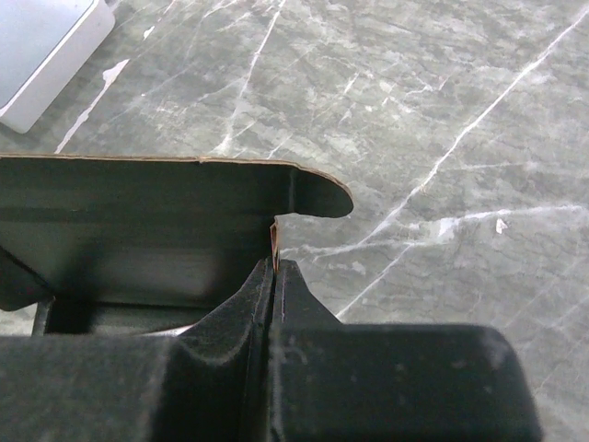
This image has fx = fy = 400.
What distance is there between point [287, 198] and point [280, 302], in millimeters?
Straight line: 40 millimeters.
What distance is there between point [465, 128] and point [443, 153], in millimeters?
Straight line: 22 millimeters.
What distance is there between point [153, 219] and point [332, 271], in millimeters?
Straight line: 107 millimeters.
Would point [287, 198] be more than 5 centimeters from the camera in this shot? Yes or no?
yes
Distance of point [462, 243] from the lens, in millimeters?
Depth: 229 millimeters.
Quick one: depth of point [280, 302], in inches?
The depth is 3.9 inches.
